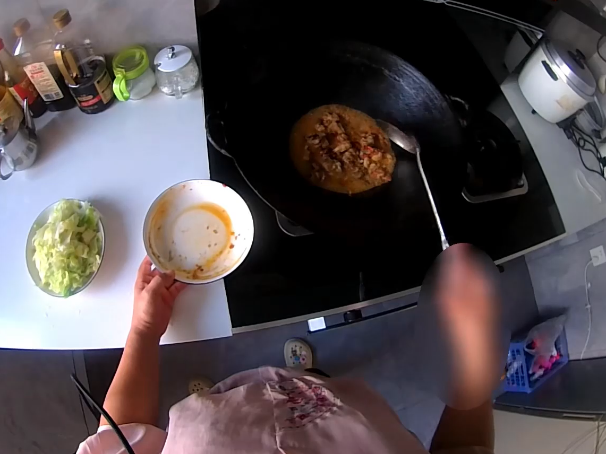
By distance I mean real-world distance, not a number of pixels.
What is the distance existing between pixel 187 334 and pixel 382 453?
367mm

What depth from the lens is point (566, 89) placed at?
671 millimetres

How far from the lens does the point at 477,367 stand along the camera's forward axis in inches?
13.01

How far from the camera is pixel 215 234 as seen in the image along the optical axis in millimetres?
543

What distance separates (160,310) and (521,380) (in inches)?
63.20

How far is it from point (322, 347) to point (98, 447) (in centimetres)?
109.2

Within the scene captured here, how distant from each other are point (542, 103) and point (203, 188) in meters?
1.032

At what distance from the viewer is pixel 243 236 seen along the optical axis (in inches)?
21.32

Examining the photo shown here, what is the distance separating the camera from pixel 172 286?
504mm

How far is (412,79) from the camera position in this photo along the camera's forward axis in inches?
22.08

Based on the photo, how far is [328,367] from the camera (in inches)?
50.47

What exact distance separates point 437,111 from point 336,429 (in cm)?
53.8

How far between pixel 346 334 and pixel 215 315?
0.915 meters

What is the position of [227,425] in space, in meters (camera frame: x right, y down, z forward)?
(-0.068, 0.187, 0.257)

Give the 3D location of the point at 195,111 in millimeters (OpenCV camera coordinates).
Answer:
(-228, -244, 637)

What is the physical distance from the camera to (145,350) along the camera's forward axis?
409mm

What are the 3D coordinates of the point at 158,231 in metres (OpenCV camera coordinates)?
(-0.241, 0.011, 0.510)

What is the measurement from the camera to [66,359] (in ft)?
2.963
